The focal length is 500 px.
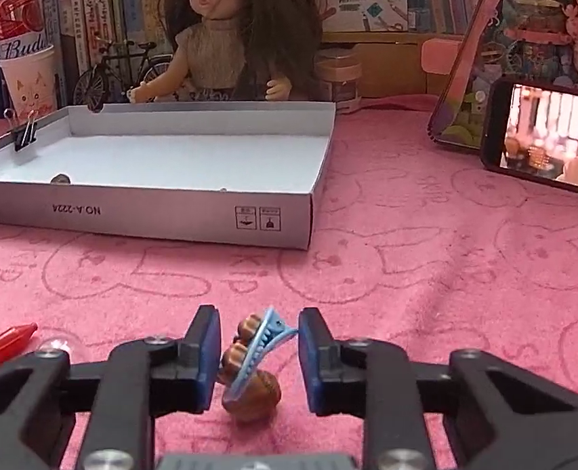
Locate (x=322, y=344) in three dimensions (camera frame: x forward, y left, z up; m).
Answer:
(0.108, -0.007, -0.024)

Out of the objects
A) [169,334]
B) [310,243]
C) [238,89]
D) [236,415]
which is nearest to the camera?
[236,415]

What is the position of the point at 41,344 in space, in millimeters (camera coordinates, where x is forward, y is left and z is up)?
(219, 118, -55)

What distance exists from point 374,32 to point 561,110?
0.293m

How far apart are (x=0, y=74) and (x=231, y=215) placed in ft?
1.834

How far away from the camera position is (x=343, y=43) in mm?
597

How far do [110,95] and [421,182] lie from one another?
451mm

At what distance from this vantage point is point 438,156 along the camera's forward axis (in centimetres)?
44.2

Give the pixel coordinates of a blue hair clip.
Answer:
(257, 342)

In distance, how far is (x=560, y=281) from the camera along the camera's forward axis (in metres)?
0.257

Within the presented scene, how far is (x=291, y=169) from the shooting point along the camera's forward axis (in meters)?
0.412

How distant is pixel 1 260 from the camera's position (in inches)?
11.20

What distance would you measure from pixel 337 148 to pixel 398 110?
6.67 inches

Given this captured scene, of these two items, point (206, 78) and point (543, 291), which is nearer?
point (543, 291)

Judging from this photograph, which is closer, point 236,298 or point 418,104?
point 236,298

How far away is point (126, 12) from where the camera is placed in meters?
0.631

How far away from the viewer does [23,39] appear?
537 millimetres

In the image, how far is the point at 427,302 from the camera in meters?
0.249
